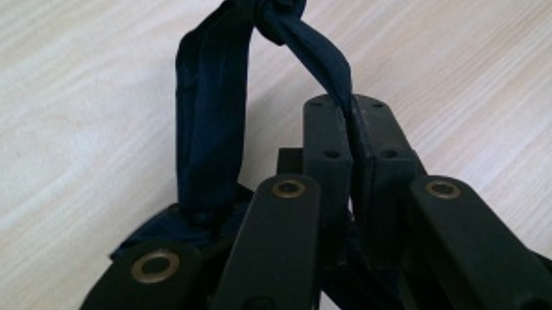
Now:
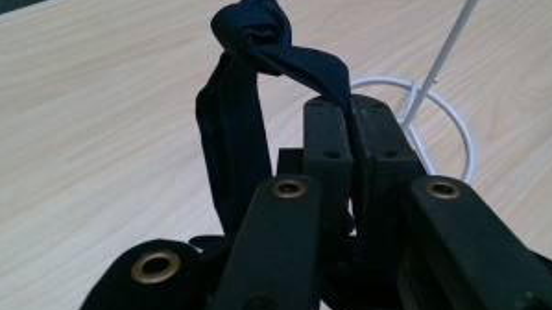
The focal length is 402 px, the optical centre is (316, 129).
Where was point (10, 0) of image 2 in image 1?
out of view
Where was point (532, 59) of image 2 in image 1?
out of view
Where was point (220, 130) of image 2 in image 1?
moved
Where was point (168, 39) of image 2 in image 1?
out of view
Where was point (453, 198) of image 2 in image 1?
on the gripper
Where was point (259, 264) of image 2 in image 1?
on the gripper
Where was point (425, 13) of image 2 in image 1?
out of view
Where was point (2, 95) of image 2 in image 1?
out of view
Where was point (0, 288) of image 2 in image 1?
out of view
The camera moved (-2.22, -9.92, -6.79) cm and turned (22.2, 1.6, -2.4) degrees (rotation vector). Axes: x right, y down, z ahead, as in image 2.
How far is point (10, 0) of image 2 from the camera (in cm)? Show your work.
Match in image 1: out of view, so can't triangulate
Estimated depth ≈ 121.1 cm
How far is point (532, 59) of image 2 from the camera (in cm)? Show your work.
Match in image 1: out of view, so can't triangulate
Estimated depth ≈ 43.0 cm
